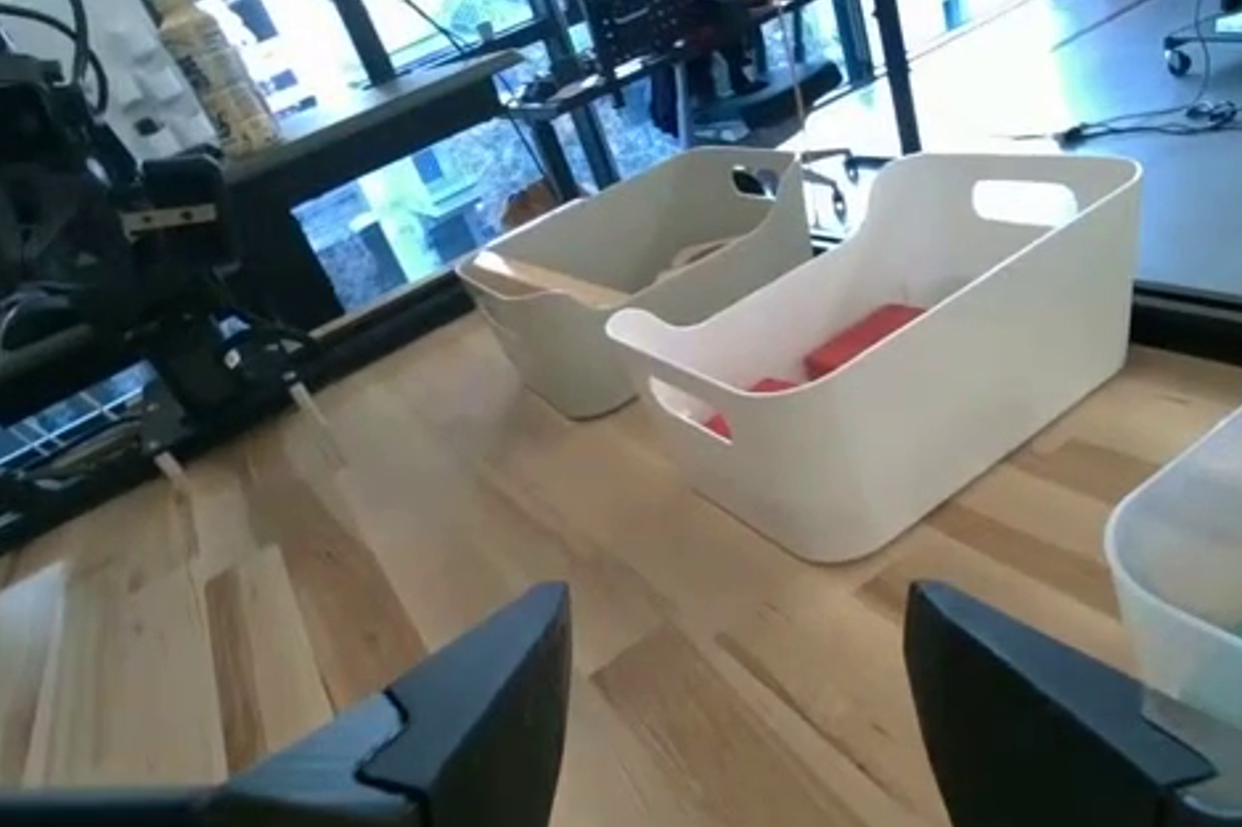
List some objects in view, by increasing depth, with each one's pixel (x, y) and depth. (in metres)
white plastic bin: [1023, 266]; 0.304 m
red block: [883, 322]; 0.447 m
wooden block: [523, 279]; 0.537 m
white plastic bin: [679, 237]; 0.631 m

